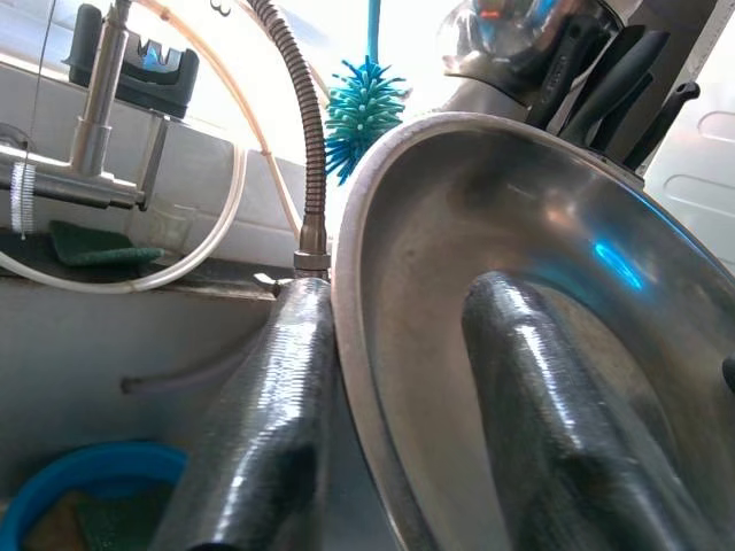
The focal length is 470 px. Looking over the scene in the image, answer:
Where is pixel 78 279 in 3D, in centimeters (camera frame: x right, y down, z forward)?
(-22.3, 0.5, 34.5)

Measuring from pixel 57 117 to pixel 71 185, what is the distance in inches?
2.36

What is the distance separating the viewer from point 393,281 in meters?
0.144

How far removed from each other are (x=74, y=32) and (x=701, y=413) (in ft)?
1.473

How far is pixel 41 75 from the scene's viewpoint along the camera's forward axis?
1.113 feet

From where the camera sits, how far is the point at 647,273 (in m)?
0.206

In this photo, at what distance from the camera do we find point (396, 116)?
0.330 meters

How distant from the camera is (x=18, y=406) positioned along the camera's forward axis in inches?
14.56

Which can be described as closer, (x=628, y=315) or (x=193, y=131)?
(x=628, y=315)

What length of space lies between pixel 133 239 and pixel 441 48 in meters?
0.343

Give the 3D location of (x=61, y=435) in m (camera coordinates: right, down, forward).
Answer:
(-0.275, 0.144, 0.401)

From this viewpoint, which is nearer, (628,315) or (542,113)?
(628,315)

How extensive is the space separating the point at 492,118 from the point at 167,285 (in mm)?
332

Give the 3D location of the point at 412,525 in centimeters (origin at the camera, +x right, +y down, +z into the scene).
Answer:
(0.6, 3.8, 6.8)

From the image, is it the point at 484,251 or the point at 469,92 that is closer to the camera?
the point at 484,251

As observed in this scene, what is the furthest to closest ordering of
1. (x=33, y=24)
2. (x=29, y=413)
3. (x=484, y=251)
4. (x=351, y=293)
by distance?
(x=29, y=413) → (x=33, y=24) → (x=484, y=251) → (x=351, y=293)

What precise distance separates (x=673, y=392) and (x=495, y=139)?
0.130 metres

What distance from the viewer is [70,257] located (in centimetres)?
34.6

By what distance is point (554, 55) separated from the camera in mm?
405

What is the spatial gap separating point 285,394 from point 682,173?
26.70 inches

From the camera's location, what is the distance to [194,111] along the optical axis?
0.419m

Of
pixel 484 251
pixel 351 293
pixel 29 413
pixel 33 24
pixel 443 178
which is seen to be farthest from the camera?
pixel 29 413

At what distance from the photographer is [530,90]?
428mm
